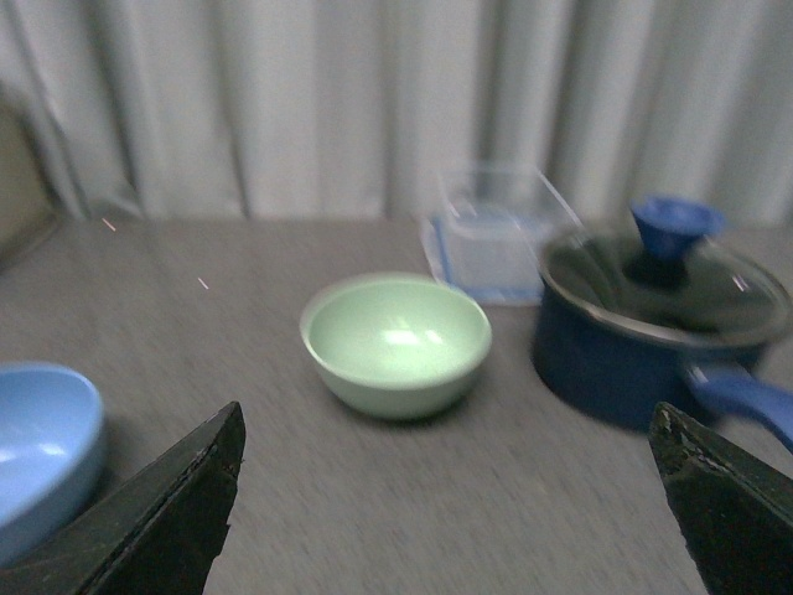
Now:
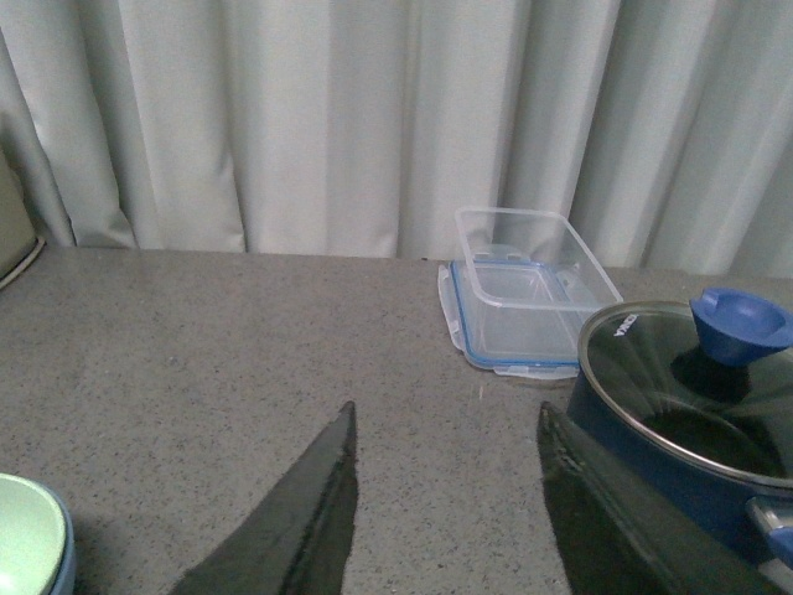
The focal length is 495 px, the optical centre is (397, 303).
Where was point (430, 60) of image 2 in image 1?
out of view
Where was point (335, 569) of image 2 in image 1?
on the gripper
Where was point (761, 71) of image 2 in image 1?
out of view
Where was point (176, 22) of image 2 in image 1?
out of view
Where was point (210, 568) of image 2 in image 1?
on the gripper
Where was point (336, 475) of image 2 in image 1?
on the gripper
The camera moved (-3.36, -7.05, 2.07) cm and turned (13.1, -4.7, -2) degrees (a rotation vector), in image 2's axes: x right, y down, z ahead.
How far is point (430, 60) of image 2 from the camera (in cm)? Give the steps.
Match in image 1: out of view, so can't triangulate
Depth by eye ≈ 53.9 cm
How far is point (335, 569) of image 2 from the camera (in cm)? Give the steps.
Match in image 1: it moves with the camera, so can't triangulate
Depth by eye ≈ 8.4 cm
